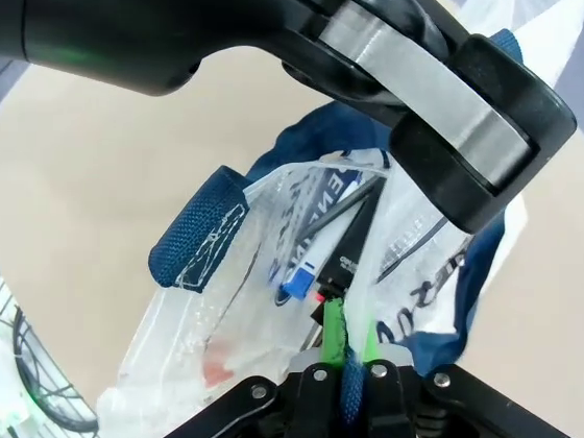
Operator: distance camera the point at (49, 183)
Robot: 344 millimetres
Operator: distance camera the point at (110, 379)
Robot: 331 millimetres
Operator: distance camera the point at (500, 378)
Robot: 372 millimetres
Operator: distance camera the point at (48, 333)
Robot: 329 millimetres
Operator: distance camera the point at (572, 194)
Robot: 398 millimetres
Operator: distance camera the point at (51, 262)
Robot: 337 millimetres
